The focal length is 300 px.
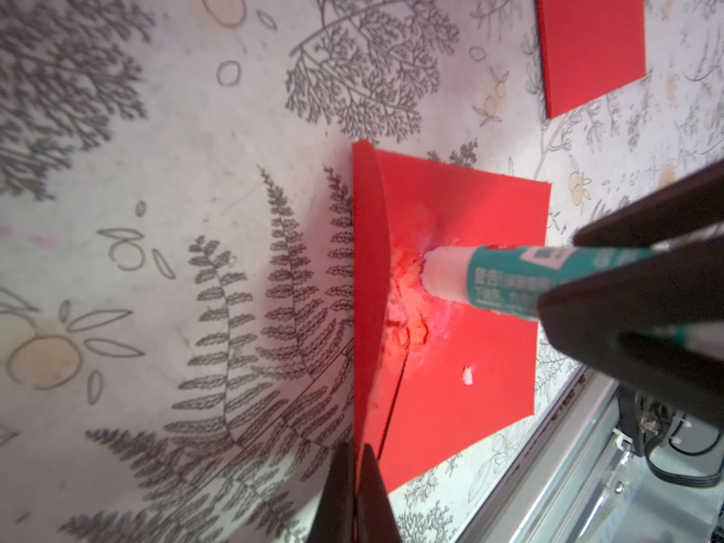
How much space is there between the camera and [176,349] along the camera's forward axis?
70 millimetres

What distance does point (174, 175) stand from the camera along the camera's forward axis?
6.8cm

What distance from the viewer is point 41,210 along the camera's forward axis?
0.188 feet

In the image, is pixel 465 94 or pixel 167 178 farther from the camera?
pixel 465 94

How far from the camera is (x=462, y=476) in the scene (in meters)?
0.13

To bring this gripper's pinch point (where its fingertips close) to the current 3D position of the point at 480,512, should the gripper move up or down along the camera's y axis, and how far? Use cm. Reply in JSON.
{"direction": "down", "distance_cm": 5.6}

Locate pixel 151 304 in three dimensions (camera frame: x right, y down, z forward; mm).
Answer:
(-47, 7, 67)

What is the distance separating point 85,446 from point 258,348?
3.9 cm

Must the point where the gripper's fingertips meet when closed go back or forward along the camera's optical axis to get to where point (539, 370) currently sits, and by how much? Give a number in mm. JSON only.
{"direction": "forward", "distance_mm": 64}

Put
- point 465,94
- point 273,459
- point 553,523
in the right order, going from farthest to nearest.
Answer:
point 553,523
point 465,94
point 273,459

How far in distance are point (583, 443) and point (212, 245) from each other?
0.24 metres

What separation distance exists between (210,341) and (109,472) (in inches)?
1.28

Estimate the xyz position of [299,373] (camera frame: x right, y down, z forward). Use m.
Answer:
(-0.018, 0.027, 0.086)

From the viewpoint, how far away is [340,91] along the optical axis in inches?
3.41

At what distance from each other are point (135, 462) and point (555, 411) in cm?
20.2

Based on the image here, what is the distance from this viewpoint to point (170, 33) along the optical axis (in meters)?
0.07

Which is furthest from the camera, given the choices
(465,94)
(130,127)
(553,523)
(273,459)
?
(553,523)

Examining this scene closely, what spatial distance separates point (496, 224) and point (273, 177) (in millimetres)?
88

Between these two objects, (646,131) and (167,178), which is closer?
(167,178)

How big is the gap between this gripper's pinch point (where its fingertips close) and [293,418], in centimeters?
2.5

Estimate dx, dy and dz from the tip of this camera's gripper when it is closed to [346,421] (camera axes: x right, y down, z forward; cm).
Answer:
(-0.6, -0.9, 0.2)

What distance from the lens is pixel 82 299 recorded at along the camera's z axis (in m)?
0.06

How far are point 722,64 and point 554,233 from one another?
0.908 feet

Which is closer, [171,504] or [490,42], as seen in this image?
[171,504]

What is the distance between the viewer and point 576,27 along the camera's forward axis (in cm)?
14.0

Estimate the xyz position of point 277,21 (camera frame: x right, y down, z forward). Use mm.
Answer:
(-21, -58, 76)

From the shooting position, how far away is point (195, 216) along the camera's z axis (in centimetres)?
7.0
